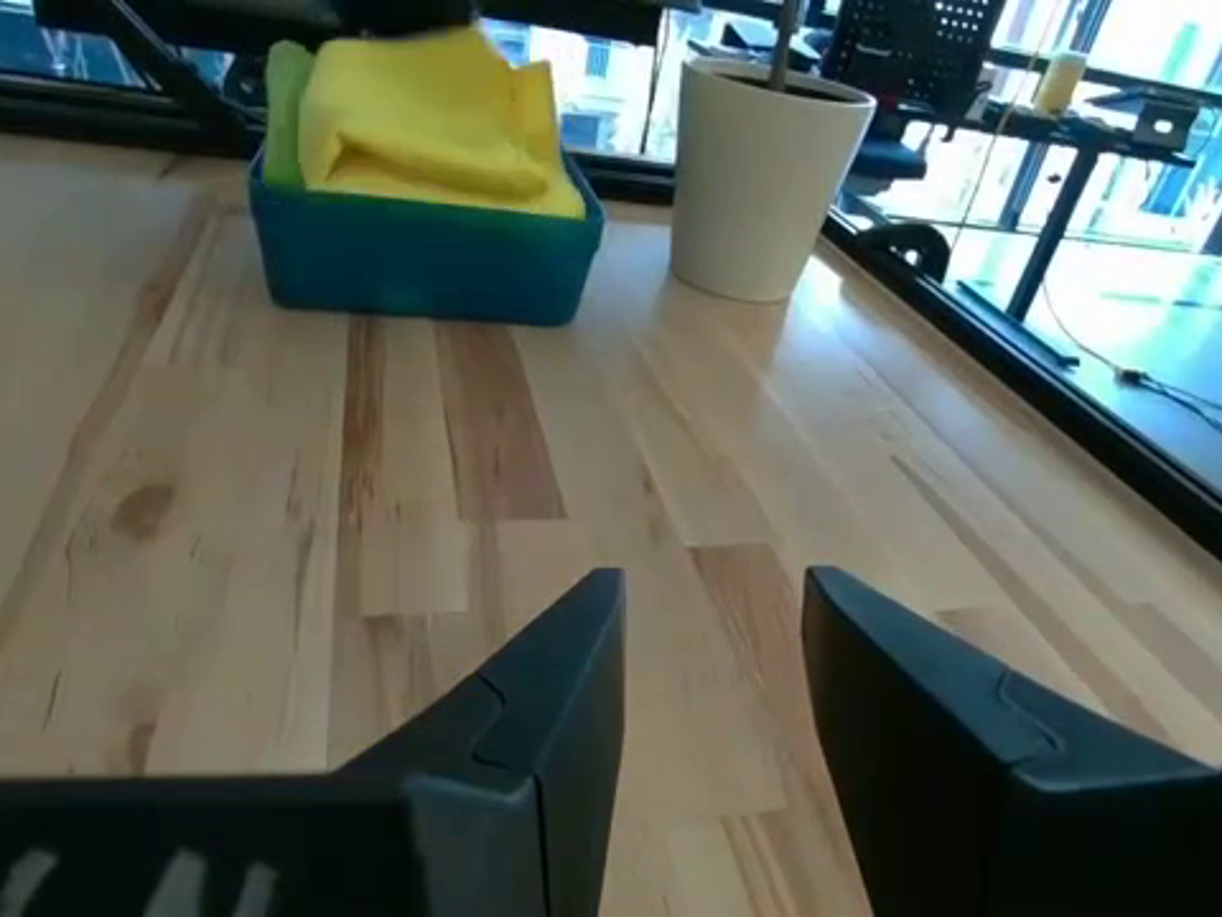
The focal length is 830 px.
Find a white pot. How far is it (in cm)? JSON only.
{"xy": [759, 179], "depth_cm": 52.2}
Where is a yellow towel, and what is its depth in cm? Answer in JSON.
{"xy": [431, 123], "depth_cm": 42.8}
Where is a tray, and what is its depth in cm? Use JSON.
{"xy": [431, 255], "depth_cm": 43.2}
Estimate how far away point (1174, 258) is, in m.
4.383
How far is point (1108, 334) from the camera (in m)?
3.259
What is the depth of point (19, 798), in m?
0.035
